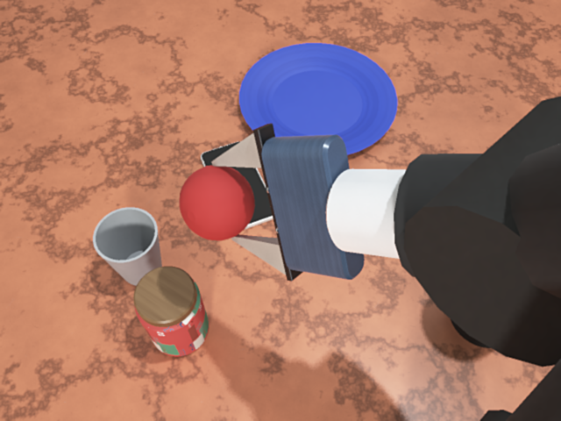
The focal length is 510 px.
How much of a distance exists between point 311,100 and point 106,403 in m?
0.550

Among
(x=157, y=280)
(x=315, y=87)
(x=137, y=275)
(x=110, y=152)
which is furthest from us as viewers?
(x=315, y=87)

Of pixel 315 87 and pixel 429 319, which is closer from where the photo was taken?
pixel 429 319

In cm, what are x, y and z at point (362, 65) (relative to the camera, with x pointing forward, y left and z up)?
(89.0, -14.3, 25.3)

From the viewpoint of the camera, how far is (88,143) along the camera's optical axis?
0.809 m

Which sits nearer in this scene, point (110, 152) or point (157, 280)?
point (157, 280)

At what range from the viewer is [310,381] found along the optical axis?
0.614m

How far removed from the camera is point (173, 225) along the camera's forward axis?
729 mm

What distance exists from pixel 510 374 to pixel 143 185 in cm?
56.0

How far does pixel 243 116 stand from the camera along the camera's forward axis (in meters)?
0.843

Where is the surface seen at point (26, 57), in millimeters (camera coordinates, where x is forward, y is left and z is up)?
(913, 455, 274)

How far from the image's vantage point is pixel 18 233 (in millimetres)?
720

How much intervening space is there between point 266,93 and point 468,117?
33.8cm

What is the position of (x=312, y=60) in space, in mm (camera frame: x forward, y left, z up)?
(902, -57, 264)

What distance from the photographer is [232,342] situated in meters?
0.639

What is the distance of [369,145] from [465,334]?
0.311 metres

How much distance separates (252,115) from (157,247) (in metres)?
0.297

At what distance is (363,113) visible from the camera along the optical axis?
2.761ft

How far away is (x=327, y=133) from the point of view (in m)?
0.819

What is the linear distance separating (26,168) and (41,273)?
18.7cm

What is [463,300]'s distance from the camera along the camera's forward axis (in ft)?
0.926

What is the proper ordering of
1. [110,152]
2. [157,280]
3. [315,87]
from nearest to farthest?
1. [157,280]
2. [110,152]
3. [315,87]
